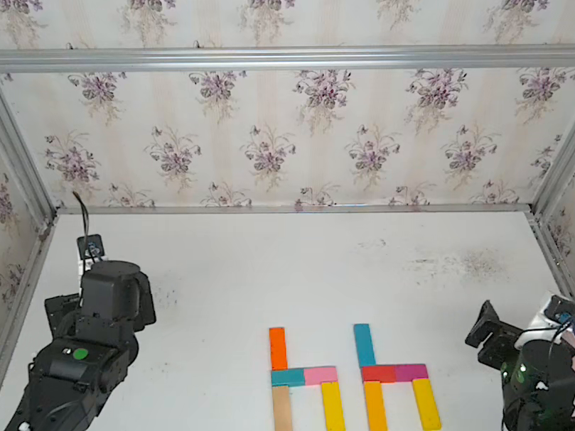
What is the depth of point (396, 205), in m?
1.275
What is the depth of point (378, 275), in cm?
112.3
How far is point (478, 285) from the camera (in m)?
1.102
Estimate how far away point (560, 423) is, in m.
0.638
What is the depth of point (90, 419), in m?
0.537
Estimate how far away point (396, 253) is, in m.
1.149
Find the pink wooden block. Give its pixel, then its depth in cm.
(315, 375), 94.8 cm
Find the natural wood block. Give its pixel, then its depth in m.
(281, 400), 0.923 m
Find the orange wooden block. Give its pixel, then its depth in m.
(278, 353), 0.973 m
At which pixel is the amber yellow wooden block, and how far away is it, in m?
(377, 422), 0.903 m
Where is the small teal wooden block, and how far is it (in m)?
(291, 376), 0.950 m
